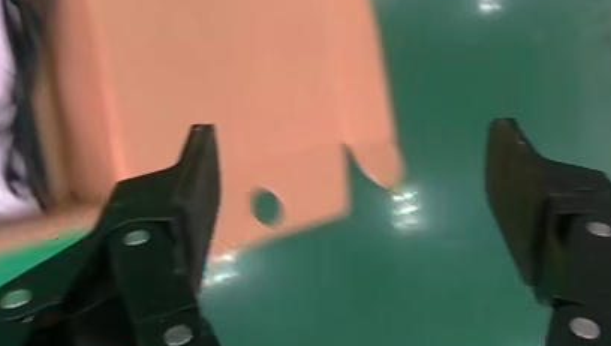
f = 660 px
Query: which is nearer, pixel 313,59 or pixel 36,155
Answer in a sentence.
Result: Of pixel 313,59 and pixel 36,155, the shallower in depth is pixel 36,155.
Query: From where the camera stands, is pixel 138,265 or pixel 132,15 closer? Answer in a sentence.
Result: Out of pixel 138,265 and pixel 132,15, closest to the camera is pixel 138,265.
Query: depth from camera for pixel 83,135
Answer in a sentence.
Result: The distance between the lens and pixel 83,135 is 0.366 metres.
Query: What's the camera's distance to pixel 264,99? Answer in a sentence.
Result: In this image, the depth of pixel 264,99 is roughly 0.428 metres.
